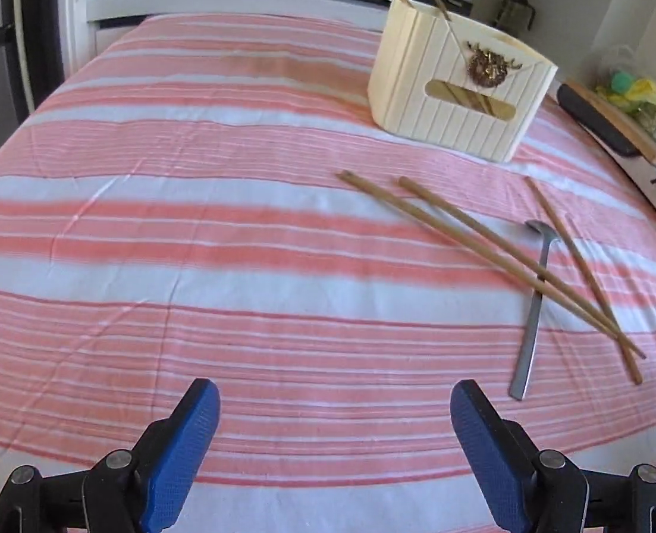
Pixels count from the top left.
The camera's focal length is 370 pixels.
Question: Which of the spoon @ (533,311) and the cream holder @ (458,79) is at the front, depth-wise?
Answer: spoon

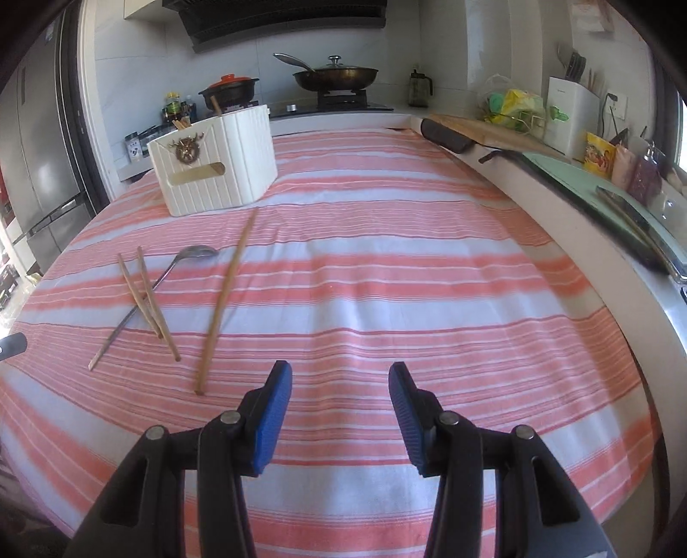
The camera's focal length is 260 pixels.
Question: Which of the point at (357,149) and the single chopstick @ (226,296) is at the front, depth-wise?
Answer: single chopstick @ (226,296)

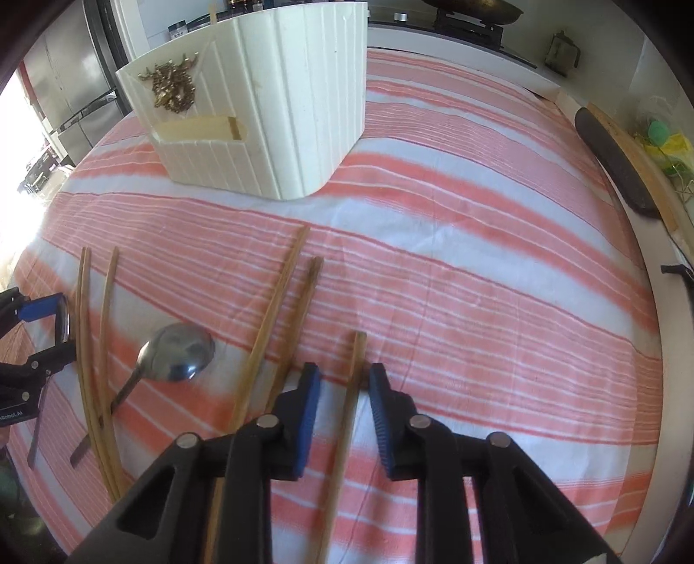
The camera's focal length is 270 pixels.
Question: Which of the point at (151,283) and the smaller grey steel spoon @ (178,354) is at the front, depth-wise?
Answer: smaller grey steel spoon @ (178,354)

